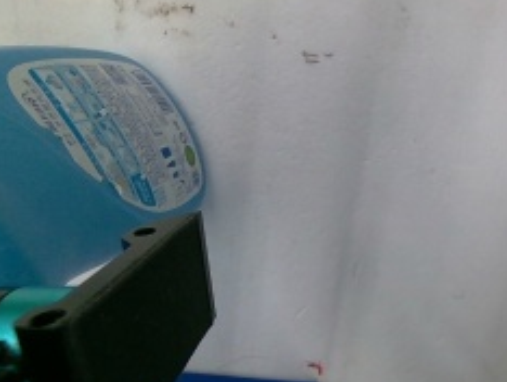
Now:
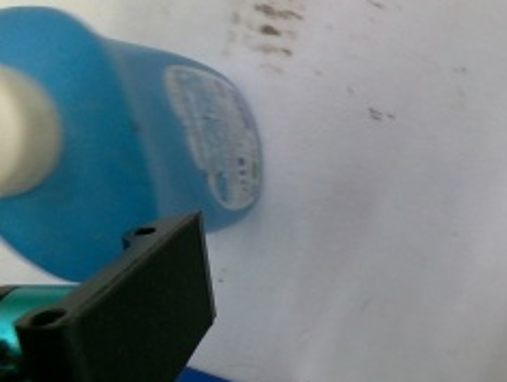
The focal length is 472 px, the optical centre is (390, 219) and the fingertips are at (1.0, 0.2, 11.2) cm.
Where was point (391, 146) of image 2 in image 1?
[338, 90]
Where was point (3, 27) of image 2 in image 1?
out of view
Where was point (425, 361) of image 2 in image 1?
[433, 312]
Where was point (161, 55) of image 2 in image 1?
[6, 53]
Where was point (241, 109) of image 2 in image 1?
[153, 90]
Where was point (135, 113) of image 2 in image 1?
out of view
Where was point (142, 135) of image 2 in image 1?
out of view
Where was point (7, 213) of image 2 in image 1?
out of view
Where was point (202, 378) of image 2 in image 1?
[206, 381]
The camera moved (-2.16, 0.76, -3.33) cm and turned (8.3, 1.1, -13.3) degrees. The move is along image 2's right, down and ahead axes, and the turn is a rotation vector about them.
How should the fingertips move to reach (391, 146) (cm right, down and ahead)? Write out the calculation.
In image 1: (338, 90)
Lens distortion: small
With the camera's turn undone = (338, 90) rotated by (-8.3, -1.1, 13.3) degrees = (353, 151)
Disparity in x = 353 - 391 = -38 px
Pixels from centre = 353 - 390 = -37 px
Depth = (focal length × move right - pixels from centre × move ahead) / disparity = (472 × (-2.16) - (-37) × (-3.33)) / (-38) = (-1019.52 - 123.21) / (-38) = -1142.73 / (-38) = 30.1 cm
Right of the camera = (x - centre x) × depth / focal length = (391 - 390) × 30.1 / 472 = 0.1 cm
Down from the camera = (y - centre y) × depth / focal length = (146 - 219) × 30.1 / 472 = -4.7 cm
Offset = (right, down, depth) - fingertips = (0.1, -4.7, 30.1) - (1.0, 0.2, 11.2) = (-0.9, -4.9, 18.9) cm
Between the fingers? no
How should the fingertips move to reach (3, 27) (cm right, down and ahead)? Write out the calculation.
In image 1: out of view, so can't triangulate
Estimated depth ≈ 12.9 cm
Right of the camera = (x - centre x) × depth / focal length = (3 - 390) × 12.9 / 472 = -10.6 cm
Down from the camera = (y - centre y) × depth / focal length = (27 - 219) × 12.9 / 472 = -5.2 cm
Offset = (right, down, depth) - fingertips = (-10.6, -5.2, 12.9) - (1.0, 0.2, 11.2) = (-11.6, -5.4, 1.7) cm
Between the fingers? no
